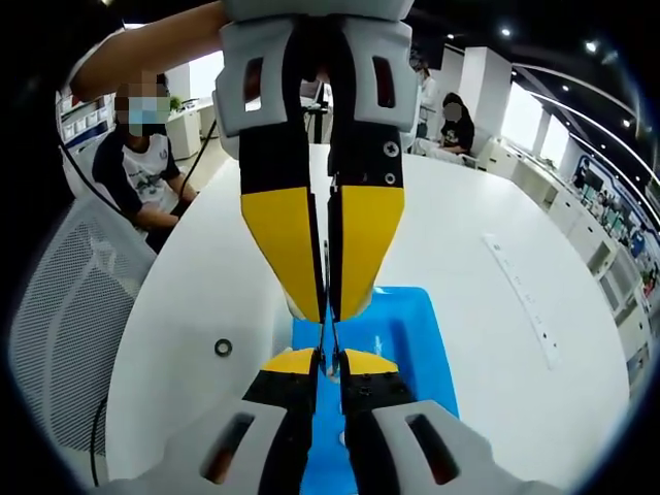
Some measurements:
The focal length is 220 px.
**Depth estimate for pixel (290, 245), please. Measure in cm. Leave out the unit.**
7.0

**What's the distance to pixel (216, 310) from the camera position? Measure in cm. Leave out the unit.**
21.2

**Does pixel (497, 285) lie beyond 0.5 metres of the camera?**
no

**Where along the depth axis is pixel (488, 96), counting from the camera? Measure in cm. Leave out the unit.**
236.6

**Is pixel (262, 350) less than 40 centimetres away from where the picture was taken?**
yes

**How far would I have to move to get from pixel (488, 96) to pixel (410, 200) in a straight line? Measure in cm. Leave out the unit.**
419.7

